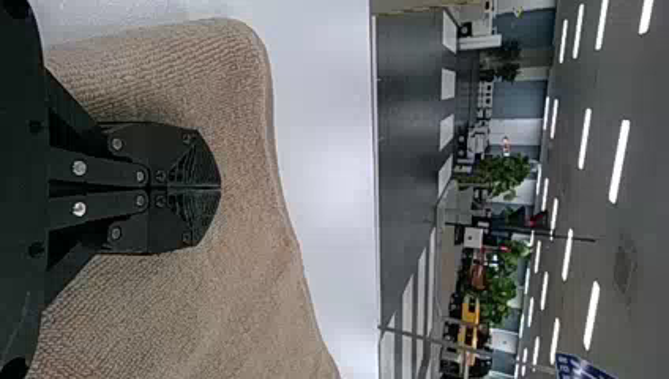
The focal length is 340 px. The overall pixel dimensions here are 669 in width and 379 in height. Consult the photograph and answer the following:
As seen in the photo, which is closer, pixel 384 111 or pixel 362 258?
pixel 362 258

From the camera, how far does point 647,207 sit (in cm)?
414.4

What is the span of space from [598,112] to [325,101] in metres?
7.970

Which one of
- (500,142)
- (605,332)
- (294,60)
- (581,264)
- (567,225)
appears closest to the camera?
(294,60)

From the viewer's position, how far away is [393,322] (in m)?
4.147

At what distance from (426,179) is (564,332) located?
5.029 m

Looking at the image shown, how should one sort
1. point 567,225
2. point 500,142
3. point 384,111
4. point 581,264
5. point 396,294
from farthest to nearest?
1. point 500,142
2. point 567,225
3. point 581,264
4. point 396,294
5. point 384,111

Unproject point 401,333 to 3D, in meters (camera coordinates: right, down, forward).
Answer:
(0.716, 1.563, 3.647)

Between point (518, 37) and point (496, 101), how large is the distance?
2268 mm

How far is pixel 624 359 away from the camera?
436.4 cm

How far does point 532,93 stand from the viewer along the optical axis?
480.46 inches

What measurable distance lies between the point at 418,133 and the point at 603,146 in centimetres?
382.4

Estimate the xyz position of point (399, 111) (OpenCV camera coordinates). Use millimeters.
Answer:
(728, -855, 3811)

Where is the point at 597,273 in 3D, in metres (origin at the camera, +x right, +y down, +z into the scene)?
(4.392, 1.438, 5.658)

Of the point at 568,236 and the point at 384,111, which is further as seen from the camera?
the point at 568,236

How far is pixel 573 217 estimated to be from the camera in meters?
7.516

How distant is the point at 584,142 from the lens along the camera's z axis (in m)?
7.037

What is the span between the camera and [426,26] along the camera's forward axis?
15.413 ft

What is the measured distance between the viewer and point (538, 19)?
450.37 inches

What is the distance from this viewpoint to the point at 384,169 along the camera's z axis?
3.446 m

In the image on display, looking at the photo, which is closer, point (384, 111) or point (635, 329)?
point (384, 111)

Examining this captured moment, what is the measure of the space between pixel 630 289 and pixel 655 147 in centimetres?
182.9

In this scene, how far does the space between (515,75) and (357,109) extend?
14.027 meters
